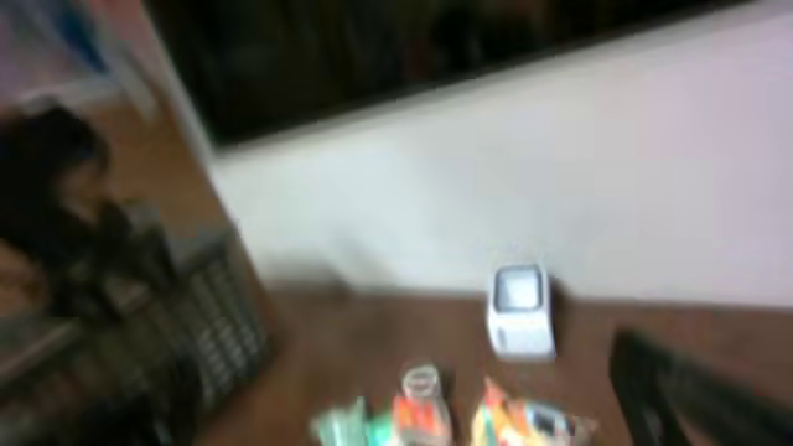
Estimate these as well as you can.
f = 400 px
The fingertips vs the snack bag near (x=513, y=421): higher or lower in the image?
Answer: The fingertips are higher in the image.
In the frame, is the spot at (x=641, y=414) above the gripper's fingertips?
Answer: No.
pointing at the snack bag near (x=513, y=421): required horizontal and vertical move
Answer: Correction is 13.4 cm to the right and 31.9 cm down.
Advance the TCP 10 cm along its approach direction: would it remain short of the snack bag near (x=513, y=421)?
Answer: yes
